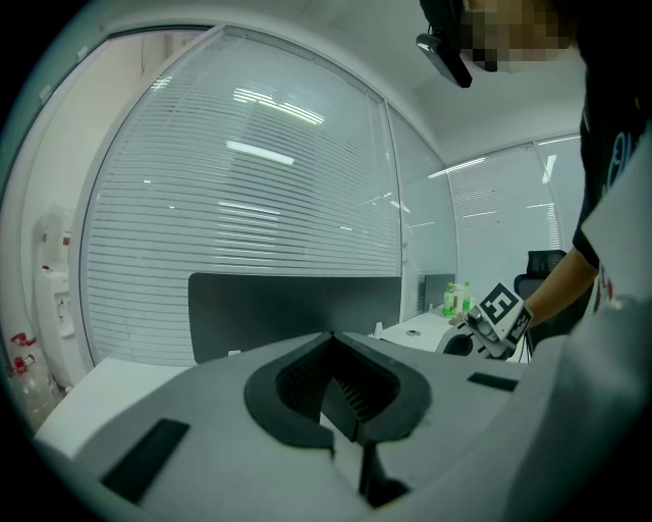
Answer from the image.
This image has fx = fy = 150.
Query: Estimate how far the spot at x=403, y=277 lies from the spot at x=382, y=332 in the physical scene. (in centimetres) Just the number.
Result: 31.7
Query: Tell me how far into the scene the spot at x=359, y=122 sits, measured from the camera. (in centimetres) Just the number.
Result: 68.1
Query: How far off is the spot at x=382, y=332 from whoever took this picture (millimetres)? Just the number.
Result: 618
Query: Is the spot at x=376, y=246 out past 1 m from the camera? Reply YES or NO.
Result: NO.
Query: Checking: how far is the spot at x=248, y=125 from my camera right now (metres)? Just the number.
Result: 0.382
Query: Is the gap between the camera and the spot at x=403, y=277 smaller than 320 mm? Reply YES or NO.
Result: NO.
